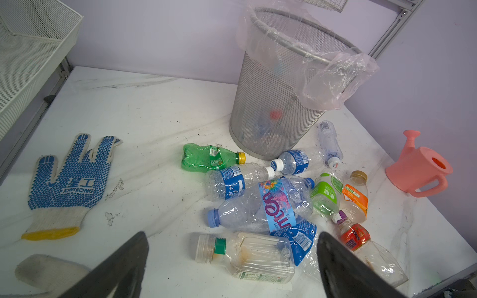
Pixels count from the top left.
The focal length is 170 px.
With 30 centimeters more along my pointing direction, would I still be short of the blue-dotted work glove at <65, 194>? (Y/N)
N.

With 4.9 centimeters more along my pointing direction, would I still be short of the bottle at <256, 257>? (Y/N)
Y.

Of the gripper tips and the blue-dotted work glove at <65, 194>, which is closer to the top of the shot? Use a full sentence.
The blue-dotted work glove at <65, 194> is nearer the top of the shot than the gripper tips.

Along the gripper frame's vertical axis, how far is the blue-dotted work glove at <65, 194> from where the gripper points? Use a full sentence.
For the arm to point straight at the blue-dotted work glove at <65, 194>, its up/down shift in the gripper's own frame is 4.8 inches down.

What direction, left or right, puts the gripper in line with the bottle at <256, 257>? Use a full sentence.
To line up with the bottle at <256, 257>, the gripper must shift right.

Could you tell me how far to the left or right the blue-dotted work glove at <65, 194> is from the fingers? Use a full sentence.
Measured left/right from the fingertips, the blue-dotted work glove at <65, 194> sits 12.0 inches left.

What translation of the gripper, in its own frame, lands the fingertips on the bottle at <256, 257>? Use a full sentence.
In the end effector's own frame, reaching the bottle at <256, 257> takes a move of 1.5 inches right, 7.6 inches down and 4.4 inches forward.

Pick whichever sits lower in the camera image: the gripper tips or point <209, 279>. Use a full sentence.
In the camera image, point <209, 279> appears lower than the gripper tips.

